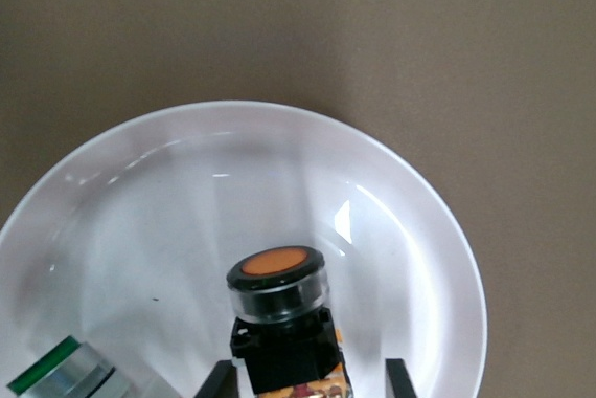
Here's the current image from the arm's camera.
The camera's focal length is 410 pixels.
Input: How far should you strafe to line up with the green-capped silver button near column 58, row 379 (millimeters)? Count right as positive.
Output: -80
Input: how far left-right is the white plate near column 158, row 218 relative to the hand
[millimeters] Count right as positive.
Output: -55
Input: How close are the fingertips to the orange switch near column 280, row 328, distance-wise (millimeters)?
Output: 42
